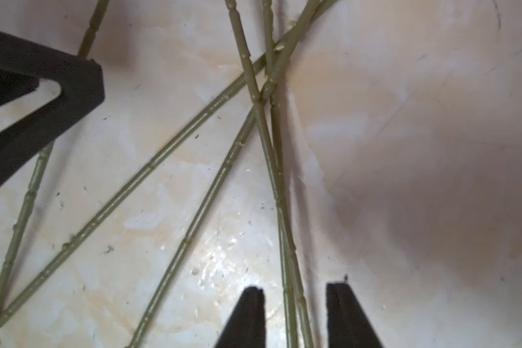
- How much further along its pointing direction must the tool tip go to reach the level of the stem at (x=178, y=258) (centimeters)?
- Approximately 4.1 cm
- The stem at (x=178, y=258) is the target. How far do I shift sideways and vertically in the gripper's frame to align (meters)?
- Left: 0.052 m / down: 0.026 m
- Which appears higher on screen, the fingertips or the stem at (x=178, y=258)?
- The stem at (x=178, y=258)
